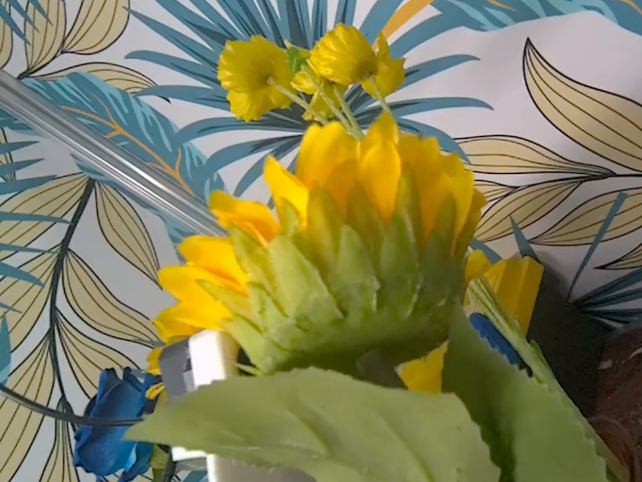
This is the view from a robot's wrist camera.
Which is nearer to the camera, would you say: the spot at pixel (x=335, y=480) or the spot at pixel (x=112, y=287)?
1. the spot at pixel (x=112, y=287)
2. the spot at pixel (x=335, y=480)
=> 2
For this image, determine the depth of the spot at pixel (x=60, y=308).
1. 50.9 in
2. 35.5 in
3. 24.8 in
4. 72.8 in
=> 2
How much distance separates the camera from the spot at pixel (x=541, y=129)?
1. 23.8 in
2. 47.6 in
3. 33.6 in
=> 1
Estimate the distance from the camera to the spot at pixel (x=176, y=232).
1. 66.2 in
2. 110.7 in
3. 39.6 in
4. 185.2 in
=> 3
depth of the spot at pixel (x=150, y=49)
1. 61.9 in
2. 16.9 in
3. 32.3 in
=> 3
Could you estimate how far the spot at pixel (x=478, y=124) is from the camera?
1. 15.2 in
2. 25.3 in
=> 2
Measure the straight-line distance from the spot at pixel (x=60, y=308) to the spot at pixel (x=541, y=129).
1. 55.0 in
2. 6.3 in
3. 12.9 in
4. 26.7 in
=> 4
